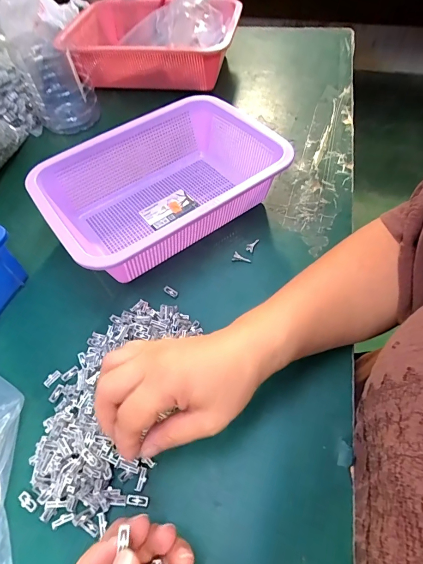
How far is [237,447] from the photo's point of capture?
0.28 metres

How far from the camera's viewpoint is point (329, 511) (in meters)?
0.25

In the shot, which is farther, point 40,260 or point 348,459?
point 40,260

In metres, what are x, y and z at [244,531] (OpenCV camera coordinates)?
(0.024, 0.180, 0.248)

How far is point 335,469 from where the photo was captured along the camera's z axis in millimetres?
265

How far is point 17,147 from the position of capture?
0.53m

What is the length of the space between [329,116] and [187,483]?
537 mm

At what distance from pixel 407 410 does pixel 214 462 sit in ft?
0.50

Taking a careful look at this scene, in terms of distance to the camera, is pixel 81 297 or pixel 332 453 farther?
pixel 81 297

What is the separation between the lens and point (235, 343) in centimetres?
24.4

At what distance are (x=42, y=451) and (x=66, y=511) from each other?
0.05 metres

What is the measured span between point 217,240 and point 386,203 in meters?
1.35

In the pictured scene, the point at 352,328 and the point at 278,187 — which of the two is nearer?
the point at 352,328

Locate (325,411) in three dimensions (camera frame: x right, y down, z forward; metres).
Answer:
(0.096, 0.108, 0.288)

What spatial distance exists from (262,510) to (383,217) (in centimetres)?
26.7

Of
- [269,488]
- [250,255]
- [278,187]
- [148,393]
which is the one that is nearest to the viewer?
[148,393]

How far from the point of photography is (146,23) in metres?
0.61

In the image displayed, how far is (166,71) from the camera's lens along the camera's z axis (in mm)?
554

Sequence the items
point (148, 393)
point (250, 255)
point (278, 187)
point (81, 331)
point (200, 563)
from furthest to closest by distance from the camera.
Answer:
point (278, 187) > point (250, 255) > point (81, 331) > point (200, 563) > point (148, 393)

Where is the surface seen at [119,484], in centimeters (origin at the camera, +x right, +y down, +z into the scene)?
(-7.1, 15.7, 26.6)

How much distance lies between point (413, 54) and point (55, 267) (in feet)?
7.90

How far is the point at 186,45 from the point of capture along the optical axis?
53.2 centimetres

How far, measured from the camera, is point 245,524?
9.87 inches
